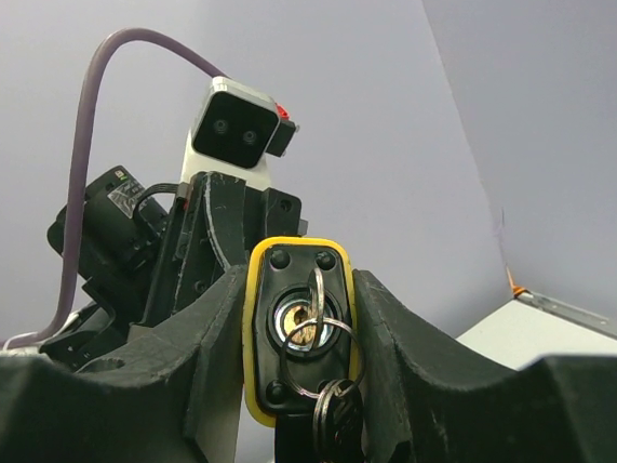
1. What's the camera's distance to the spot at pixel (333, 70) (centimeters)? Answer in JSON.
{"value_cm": 77.3}
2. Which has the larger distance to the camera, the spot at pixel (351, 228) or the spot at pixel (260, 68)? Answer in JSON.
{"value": "spot at pixel (351, 228)"}
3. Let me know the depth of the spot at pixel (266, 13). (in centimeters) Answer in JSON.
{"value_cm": 71.5}
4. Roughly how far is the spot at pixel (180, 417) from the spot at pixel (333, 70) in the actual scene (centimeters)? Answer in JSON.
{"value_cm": 76.5}
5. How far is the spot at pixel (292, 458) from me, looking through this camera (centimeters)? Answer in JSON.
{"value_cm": 11.3}
